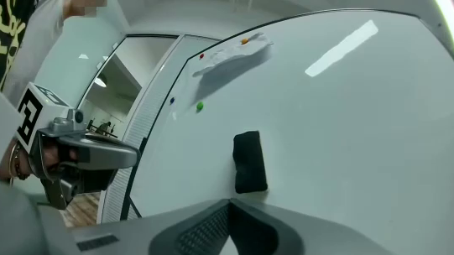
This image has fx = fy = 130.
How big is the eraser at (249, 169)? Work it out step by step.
Actual size ≈ 10.7 cm
Endpoints: (247, 132), (251, 192)
Size in the image = sqrt((251 - 247)^2 + (192 - 132)^2) = 60 px
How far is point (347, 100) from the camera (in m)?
0.186
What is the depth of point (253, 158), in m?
0.209
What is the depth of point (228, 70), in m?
0.425
